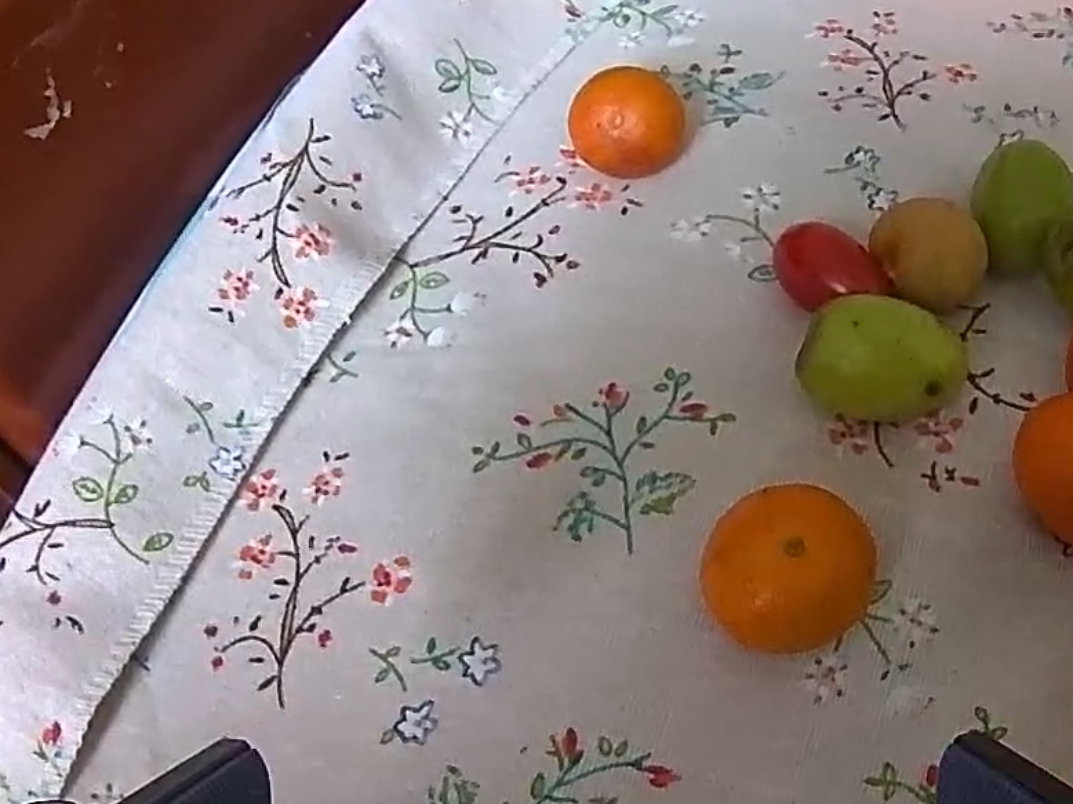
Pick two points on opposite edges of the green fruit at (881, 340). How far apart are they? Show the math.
Actual span: about 2.7 cm
Edges: (881, 297), (881, 421)
Span in the image = 421 - 297 = 124 px
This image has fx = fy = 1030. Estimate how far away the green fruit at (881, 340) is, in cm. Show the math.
Depth = focal length * actual span / span in the image = 1030 * 2.7 / 124 = 22.4 cm
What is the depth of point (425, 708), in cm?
21.0
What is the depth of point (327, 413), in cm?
25.4
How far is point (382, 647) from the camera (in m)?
0.219
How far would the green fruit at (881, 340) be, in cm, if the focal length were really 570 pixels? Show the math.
Depth = focal length * actual span / span in the image = 570 * 2.7 / 124 = 12.4 cm
